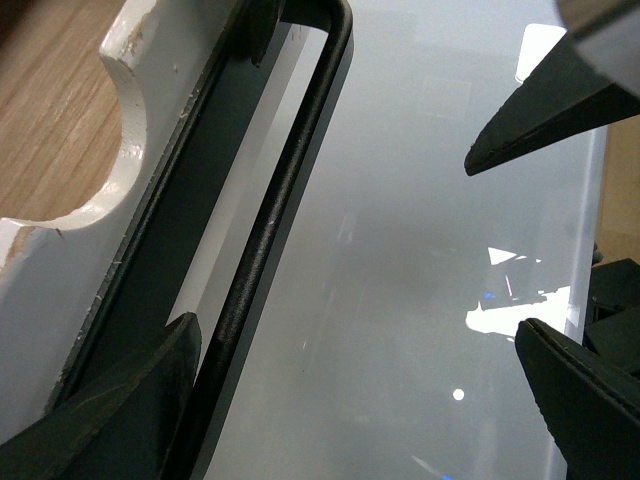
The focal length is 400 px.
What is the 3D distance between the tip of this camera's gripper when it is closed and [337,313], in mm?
169

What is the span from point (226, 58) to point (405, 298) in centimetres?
19.5

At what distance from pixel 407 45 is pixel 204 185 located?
0.949 feet

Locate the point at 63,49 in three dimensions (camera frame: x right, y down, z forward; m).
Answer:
(-0.119, -0.091, 0.184)

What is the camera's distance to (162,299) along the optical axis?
11.0 cm

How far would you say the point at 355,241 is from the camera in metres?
0.285

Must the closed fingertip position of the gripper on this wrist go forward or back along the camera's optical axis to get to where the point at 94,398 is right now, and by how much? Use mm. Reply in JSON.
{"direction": "back", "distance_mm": 33}

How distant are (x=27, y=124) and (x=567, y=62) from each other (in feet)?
0.677

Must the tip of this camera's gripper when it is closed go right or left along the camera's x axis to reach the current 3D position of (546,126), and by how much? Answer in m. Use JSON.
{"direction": "right", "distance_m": 0.056}

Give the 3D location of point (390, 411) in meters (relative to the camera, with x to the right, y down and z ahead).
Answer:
(0.043, 0.101, 0.243)

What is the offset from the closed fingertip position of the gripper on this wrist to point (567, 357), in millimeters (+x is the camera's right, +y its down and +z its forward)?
(43, 2, -19)

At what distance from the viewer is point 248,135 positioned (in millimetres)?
134

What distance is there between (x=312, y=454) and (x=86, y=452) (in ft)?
0.681

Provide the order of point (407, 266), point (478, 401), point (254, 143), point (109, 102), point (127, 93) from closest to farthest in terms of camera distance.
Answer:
point (127, 93)
point (254, 143)
point (109, 102)
point (478, 401)
point (407, 266)

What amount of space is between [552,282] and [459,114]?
0.142 meters

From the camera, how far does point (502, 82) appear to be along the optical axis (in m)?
0.310

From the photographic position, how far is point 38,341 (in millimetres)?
82

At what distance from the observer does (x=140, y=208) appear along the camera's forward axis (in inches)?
3.88

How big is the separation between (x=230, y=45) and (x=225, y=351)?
0.281ft

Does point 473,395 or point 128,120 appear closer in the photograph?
point 128,120

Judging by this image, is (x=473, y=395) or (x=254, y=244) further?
(x=473, y=395)

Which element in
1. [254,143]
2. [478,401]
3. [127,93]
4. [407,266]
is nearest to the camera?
[127,93]

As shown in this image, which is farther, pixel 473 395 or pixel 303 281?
pixel 303 281

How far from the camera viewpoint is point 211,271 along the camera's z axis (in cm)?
12.9

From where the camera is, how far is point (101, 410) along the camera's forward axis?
6.6cm

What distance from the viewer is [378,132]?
1.027ft

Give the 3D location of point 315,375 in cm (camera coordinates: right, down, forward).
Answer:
(-0.3, 8.4, 25.7)
